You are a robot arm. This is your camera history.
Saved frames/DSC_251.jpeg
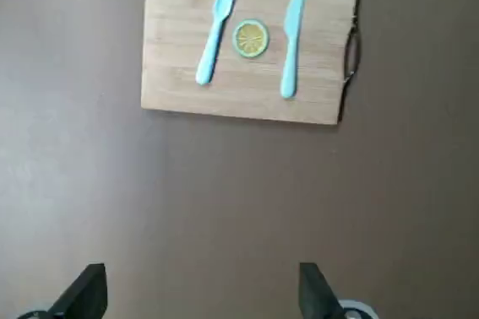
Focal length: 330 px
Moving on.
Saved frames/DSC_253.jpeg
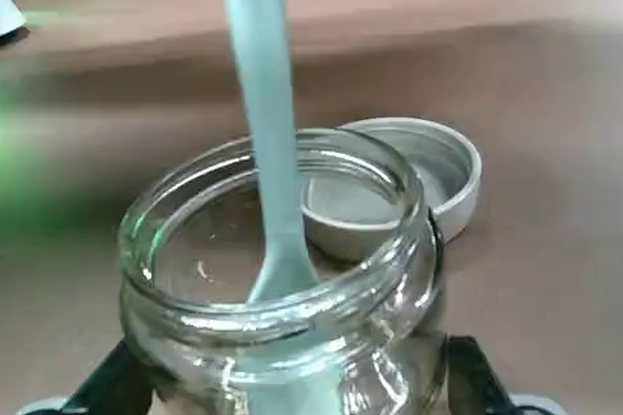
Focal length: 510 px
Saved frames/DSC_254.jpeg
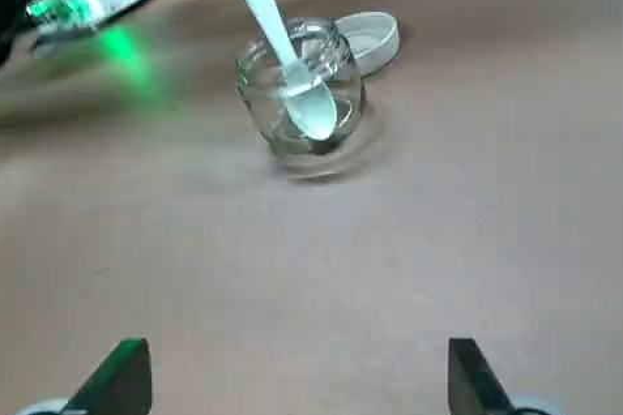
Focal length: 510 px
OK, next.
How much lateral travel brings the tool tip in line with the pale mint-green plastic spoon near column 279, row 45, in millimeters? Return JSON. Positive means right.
{"right_mm": -25}

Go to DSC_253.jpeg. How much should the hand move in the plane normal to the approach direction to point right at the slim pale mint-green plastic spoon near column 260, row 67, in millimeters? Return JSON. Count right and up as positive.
{"right_mm": -6, "up_mm": 80}

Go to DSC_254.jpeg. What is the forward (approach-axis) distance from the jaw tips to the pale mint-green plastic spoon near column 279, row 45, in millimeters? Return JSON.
{"answer_mm": 190}

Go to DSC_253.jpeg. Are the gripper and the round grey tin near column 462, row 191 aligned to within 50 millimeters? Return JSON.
{"answer": false}

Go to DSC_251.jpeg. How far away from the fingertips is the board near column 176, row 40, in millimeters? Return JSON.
{"answer_mm": 437}

